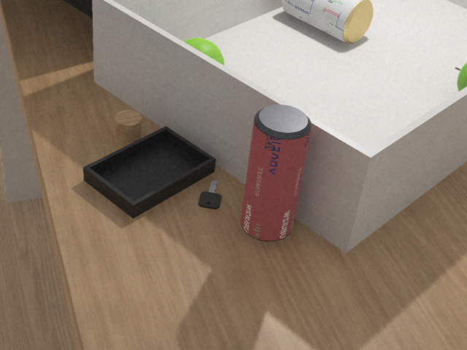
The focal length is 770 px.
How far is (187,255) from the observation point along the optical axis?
0.745m

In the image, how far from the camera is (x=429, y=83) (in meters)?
1.036

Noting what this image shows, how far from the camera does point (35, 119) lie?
35.24 inches

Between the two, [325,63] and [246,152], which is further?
[325,63]

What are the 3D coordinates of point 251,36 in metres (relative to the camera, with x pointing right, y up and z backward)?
(0.025, 0.195, -1.091)

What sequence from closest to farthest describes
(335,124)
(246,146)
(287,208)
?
(287,208) → (246,146) → (335,124)

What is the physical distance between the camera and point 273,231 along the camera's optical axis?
75.7 cm

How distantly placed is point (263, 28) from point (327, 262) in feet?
1.533

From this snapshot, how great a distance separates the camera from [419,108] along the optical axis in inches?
38.80

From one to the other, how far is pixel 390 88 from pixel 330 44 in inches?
5.00

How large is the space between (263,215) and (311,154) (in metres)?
0.075

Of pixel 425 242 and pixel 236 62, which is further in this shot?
pixel 236 62

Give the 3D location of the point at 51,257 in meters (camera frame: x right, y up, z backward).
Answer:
(-0.382, -0.172, -1.623)

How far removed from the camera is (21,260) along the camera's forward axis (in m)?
1.607

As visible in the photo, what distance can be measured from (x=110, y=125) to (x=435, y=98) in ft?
1.388

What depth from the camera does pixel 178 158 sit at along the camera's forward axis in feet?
2.813

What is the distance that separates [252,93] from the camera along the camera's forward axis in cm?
77.0
